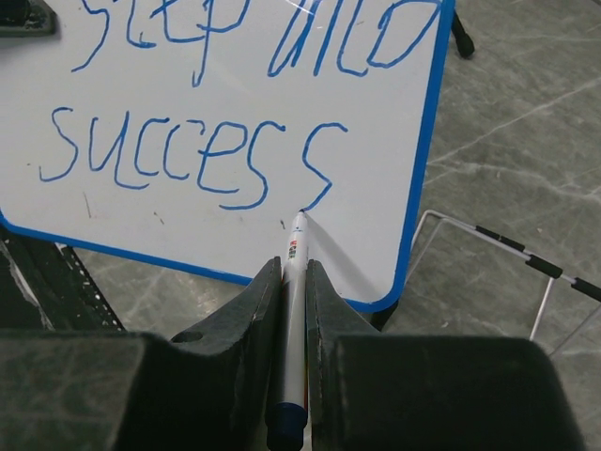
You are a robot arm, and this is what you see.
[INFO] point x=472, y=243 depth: 415 millimetres
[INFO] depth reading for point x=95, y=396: 31 millimetres
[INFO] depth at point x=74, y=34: 216 millimetres
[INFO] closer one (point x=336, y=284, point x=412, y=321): point x=336, y=284
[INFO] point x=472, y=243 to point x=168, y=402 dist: 429 millimetres
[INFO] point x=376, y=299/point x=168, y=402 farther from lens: point x=376, y=299
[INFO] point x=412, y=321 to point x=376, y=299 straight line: 228 millimetres
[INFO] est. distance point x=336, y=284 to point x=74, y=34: 212 millimetres
